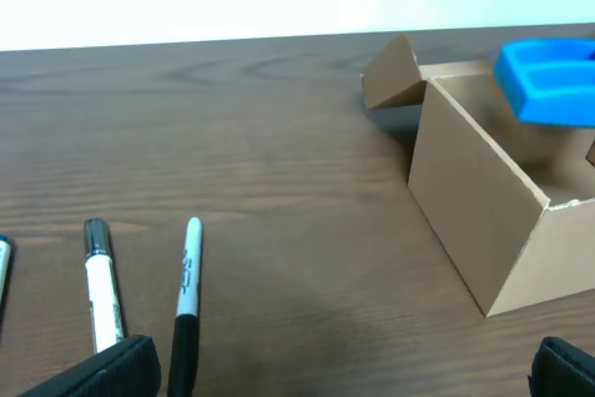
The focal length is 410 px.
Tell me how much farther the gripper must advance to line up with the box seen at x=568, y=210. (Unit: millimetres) 111 millimetres
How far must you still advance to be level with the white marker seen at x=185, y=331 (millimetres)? 111 millimetres
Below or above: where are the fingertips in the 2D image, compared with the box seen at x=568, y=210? below
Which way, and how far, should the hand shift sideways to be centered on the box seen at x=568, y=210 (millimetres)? 113 millimetres right
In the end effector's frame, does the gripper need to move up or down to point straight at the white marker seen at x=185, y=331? down
